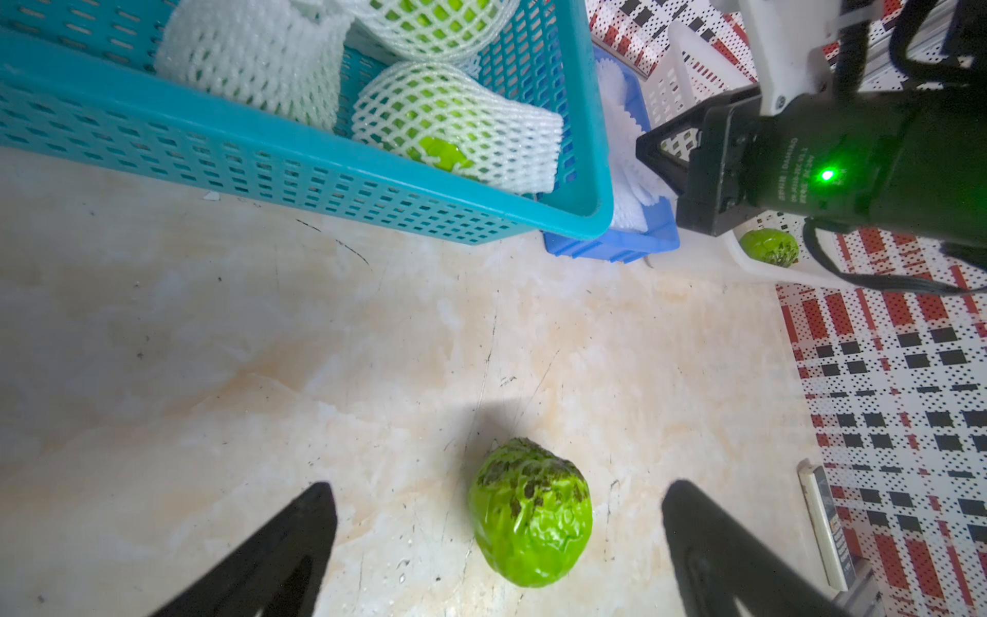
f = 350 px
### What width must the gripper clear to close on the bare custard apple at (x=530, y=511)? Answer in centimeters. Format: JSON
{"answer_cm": 6.9}

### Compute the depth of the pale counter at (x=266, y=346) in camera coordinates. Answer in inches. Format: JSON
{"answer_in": 7.3}

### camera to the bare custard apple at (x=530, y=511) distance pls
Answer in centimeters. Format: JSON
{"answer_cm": 18.1}

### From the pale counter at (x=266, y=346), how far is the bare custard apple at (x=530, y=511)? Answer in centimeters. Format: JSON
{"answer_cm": 16.3}

